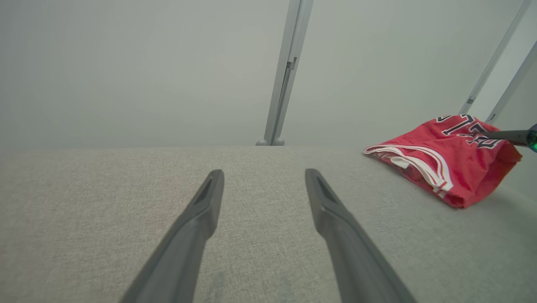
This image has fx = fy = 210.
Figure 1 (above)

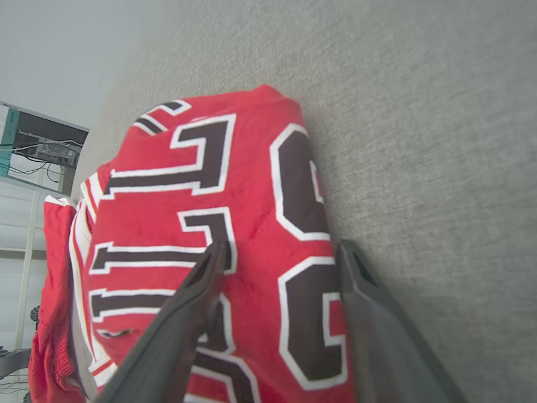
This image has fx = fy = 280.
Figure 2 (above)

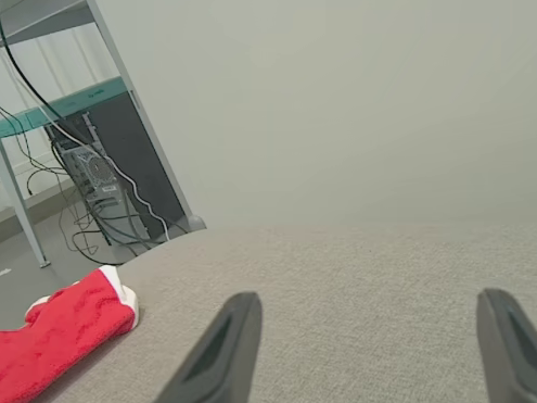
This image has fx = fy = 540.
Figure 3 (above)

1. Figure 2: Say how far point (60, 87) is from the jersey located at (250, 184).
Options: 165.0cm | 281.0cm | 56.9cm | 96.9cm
96.9cm
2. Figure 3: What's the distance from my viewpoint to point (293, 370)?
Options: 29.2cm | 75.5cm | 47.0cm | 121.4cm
29.2cm
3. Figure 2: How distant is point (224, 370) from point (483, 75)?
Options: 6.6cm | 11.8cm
11.8cm
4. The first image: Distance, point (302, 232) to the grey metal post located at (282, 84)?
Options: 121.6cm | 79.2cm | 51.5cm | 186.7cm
51.5cm
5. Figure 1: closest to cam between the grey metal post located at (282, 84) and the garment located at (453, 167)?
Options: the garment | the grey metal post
the garment
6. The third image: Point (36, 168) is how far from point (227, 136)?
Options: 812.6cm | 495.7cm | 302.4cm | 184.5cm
184.5cm
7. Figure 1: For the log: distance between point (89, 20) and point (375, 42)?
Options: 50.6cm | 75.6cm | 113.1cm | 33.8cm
75.6cm
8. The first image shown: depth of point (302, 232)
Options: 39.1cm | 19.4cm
19.4cm
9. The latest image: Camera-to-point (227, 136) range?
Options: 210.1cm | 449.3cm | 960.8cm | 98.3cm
98.3cm
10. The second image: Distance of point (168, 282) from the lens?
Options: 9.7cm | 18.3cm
9.7cm
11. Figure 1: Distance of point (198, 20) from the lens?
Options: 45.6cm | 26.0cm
45.6cm
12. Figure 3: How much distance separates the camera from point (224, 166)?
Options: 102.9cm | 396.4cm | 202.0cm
102.9cm
